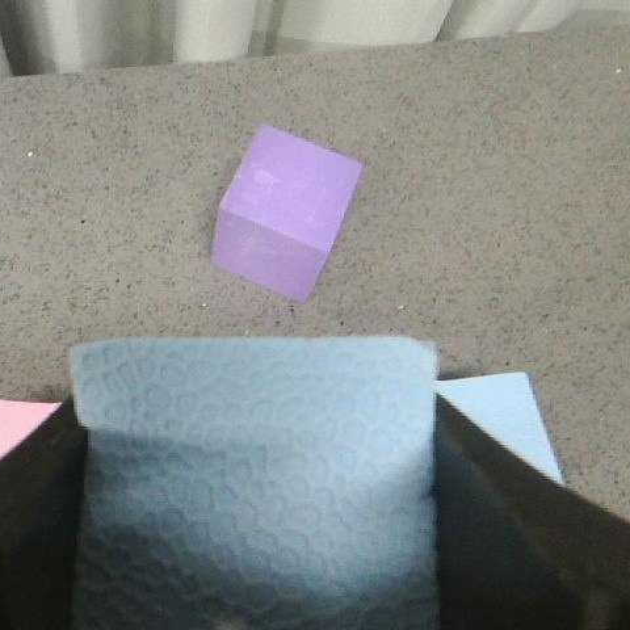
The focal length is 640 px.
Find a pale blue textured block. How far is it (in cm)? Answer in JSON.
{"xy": [259, 469], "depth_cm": 9.7}
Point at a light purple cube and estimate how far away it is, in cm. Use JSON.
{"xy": [288, 196], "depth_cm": 32.2}
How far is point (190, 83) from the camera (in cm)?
42.3
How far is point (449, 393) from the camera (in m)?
0.282
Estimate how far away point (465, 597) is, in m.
0.086
